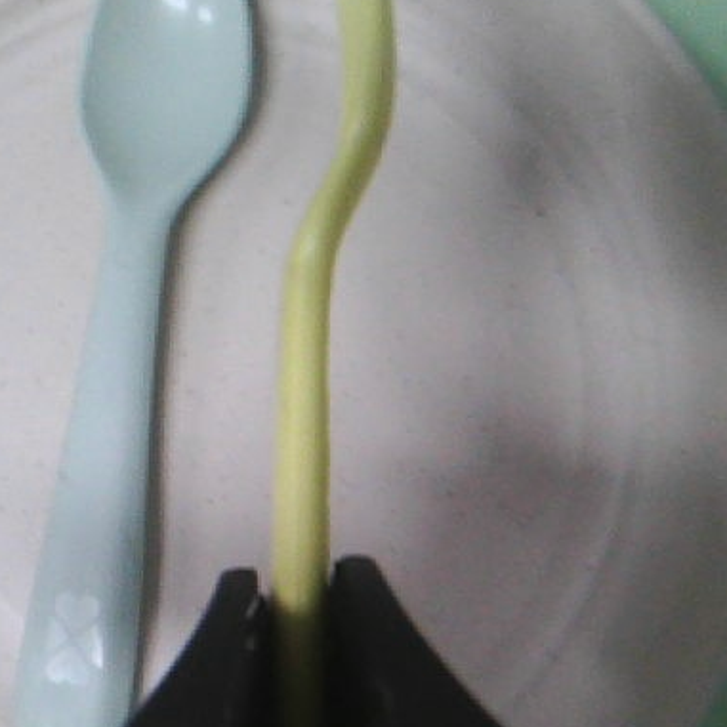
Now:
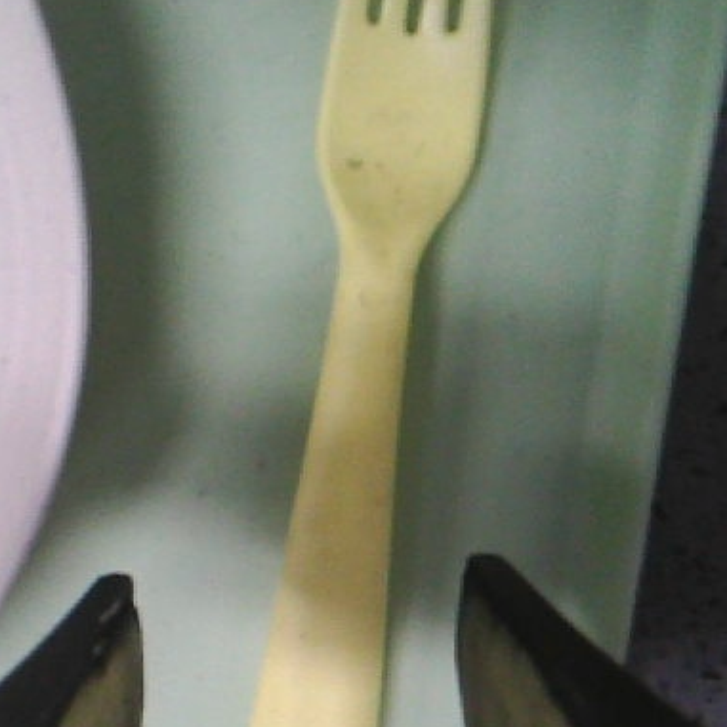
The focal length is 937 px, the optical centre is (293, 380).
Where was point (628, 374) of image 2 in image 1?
out of view
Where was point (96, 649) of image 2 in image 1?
on the gripper
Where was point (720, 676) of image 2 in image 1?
out of view
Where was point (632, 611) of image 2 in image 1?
out of view
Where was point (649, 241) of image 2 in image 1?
out of view
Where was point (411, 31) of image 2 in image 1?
out of view
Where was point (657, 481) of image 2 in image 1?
out of view
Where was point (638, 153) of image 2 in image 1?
out of view
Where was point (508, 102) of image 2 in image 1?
out of view
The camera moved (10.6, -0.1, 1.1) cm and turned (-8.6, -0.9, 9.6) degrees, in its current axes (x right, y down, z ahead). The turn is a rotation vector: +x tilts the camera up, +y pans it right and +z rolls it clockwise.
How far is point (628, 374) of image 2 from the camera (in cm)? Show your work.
In image 1: out of view, so can't triangulate
Depth by eye ~ 14.7 cm
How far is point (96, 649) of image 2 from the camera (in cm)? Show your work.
In image 1: it moves with the camera, so can't triangulate
Depth by eye ~ 9.2 cm
